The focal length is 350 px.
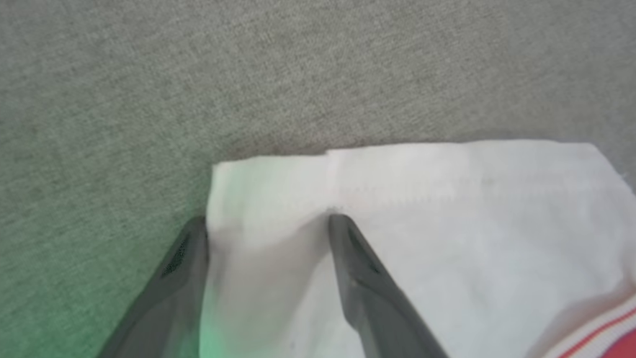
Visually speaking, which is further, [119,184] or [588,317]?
[588,317]

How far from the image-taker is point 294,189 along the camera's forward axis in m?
0.112

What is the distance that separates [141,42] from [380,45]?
85 mm

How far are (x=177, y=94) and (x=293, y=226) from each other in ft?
0.183

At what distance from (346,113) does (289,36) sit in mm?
34

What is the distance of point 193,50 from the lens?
0.110 m

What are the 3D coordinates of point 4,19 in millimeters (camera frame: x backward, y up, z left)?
(-92, 48, 95)

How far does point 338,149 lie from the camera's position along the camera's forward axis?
4.81 inches

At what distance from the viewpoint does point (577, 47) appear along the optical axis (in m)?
0.169

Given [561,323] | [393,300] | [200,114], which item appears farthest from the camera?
[561,323]

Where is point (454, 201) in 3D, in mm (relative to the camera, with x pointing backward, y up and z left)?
(-133, -8, -48)

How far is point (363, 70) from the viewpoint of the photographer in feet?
0.426

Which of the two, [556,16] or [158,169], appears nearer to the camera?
[158,169]

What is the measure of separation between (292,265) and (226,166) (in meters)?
0.038

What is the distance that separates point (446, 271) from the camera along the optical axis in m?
0.131

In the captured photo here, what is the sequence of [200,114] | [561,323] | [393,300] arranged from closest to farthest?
[393,300]
[200,114]
[561,323]

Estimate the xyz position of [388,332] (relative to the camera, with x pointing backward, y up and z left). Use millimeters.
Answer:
(-73, -30, -14)

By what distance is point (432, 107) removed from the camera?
5.43 inches

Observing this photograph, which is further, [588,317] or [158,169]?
[588,317]

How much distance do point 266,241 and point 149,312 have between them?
4.6 centimetres

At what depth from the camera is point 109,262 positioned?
9.6 cm

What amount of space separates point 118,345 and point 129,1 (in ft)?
0.333

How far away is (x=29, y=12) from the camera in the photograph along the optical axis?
9.4cm
